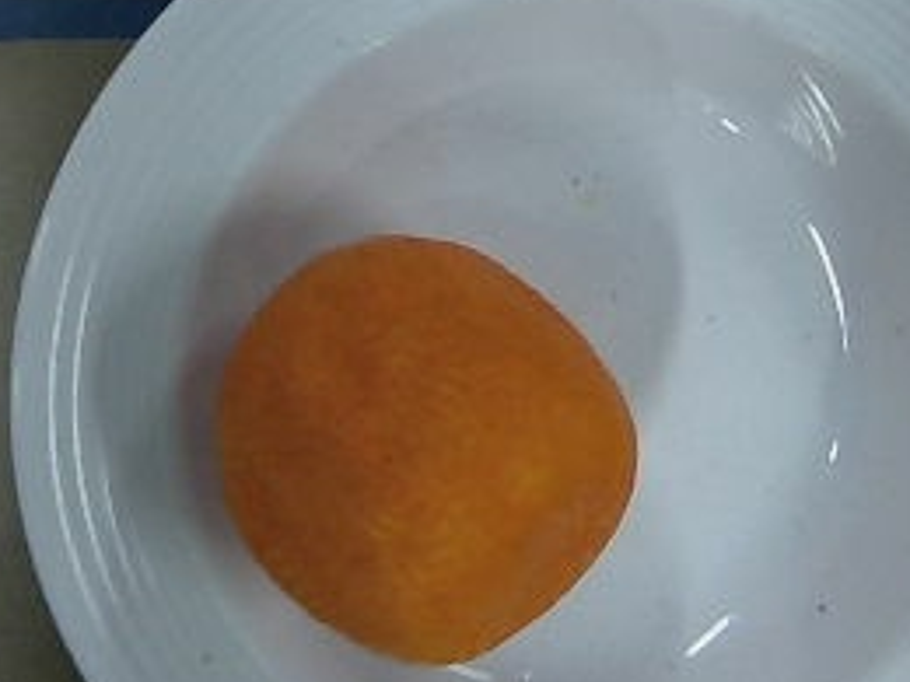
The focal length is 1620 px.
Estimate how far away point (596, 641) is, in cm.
35.7
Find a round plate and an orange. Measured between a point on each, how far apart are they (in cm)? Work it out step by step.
Round plate: at (677, 71), depth ≈ 34.4 cm
Orange: at (428, 431), depth ≈ 30.2 cm
Difference in the image plane ≈ 8.7 cm
Depth difference = 34.4 − 30.2 = 4.2 cm
Total distance = √(difference in the image plane² + depth difference²) = √(8.7² + 4.2²) = 9.7 cm
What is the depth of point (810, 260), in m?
0.355
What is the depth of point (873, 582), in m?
0.351
